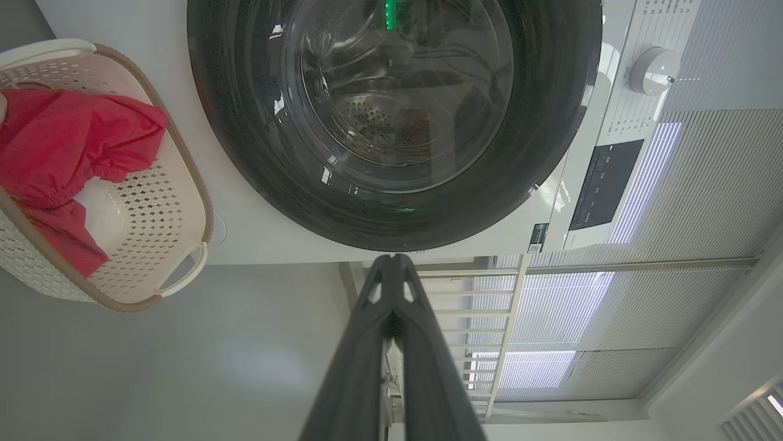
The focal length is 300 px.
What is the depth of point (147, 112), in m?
0.380
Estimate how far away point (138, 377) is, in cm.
47.2
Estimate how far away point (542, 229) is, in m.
0.503
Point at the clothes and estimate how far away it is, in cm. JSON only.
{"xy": [55, 141], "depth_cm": 29.0}
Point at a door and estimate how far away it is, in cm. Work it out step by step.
Pixel: (244, 152)
Opposite edges: (211, 125), (579, 125)
Size in pixels = 579 - 211 = 368 px
Physical size ~ 46.3 cm
Distance from the camera = focal length * physical size / size in pixels = 300 * 46.3 / 368 = 37.7 cm
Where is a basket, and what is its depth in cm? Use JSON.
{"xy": [183, 202], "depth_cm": 46.5}
